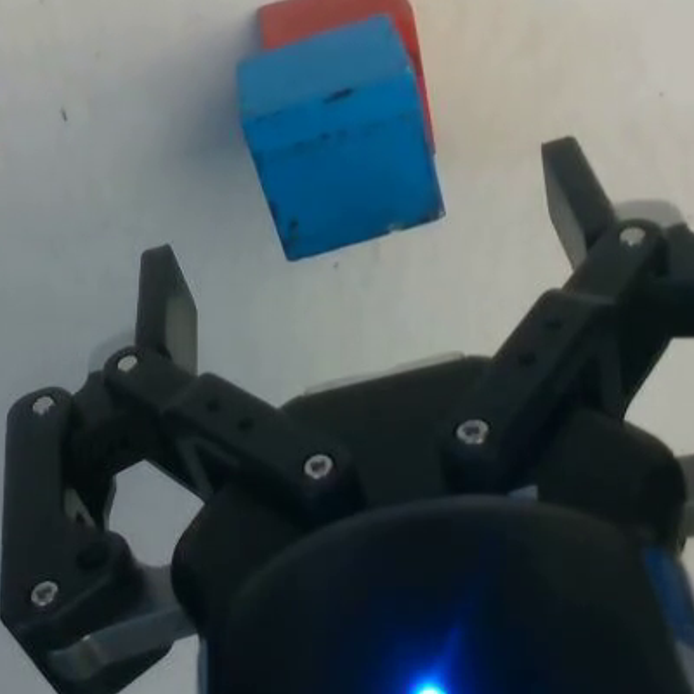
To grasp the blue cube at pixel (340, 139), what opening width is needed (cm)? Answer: 5 cm
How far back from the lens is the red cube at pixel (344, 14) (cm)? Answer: 34 cm
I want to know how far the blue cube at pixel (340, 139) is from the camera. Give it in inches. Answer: 12 in
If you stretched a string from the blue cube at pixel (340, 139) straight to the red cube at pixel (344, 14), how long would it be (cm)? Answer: 7 cm
